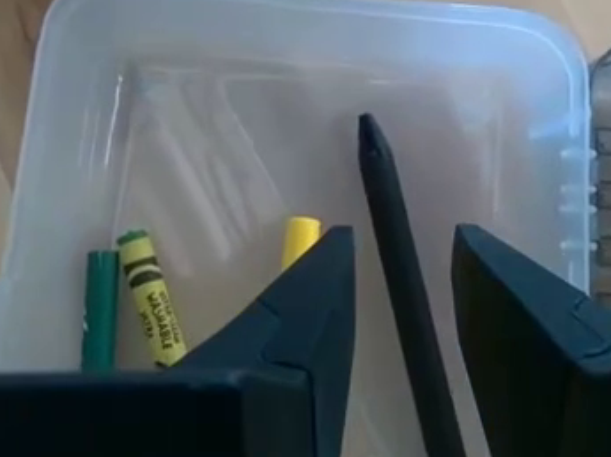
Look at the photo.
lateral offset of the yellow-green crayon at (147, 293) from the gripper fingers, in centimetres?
left 6.2 centimetres
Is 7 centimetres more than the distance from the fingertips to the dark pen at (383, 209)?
yes
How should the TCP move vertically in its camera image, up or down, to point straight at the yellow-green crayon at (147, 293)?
down
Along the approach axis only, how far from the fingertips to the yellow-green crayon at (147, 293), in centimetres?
3.2 centimetres
